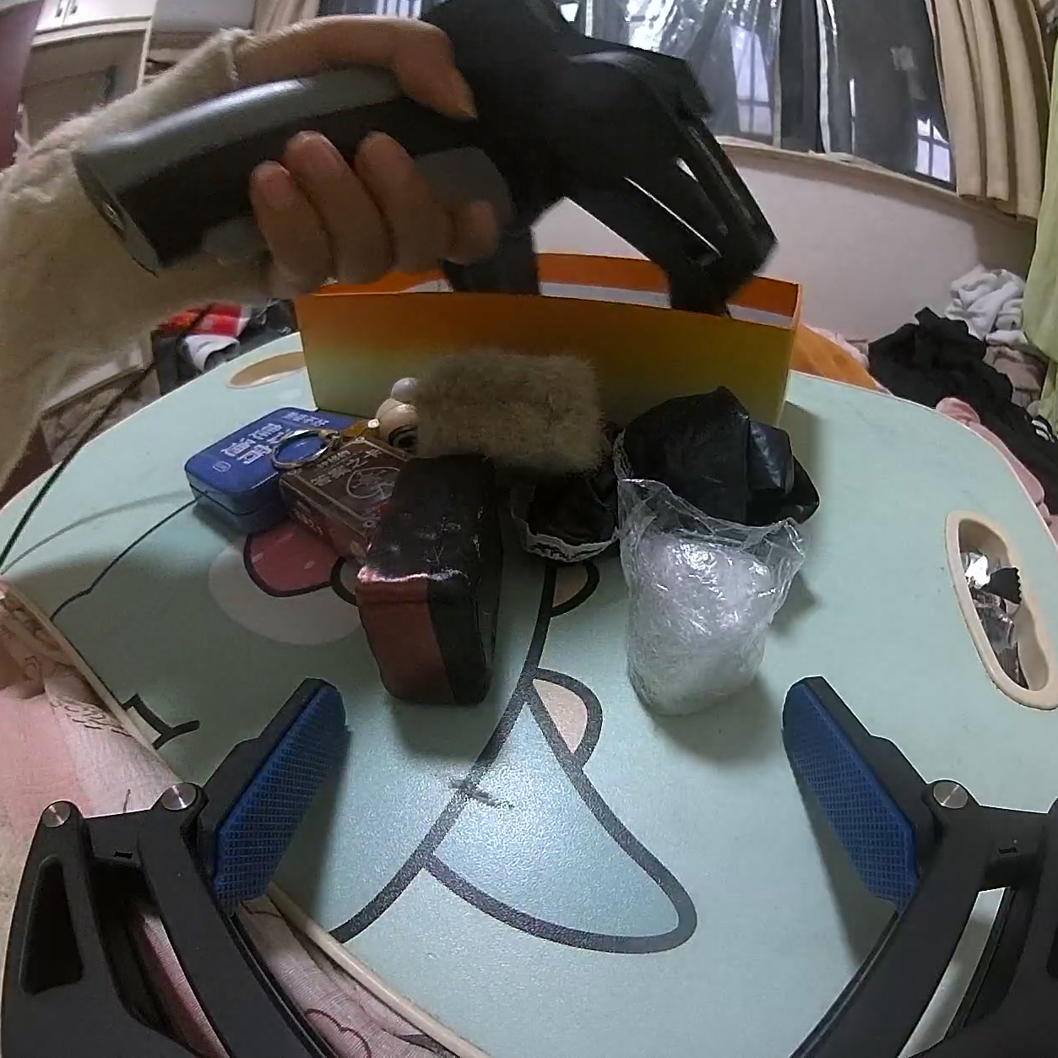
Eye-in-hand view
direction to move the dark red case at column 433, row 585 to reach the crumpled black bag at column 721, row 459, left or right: right
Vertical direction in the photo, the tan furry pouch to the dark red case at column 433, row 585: down.
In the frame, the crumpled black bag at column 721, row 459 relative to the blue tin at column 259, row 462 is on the right.
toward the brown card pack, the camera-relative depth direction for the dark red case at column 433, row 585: farther
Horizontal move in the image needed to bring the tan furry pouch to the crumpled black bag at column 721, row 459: right.
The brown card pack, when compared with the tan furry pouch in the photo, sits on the left.
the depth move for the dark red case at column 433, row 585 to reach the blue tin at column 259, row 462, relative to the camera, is farther
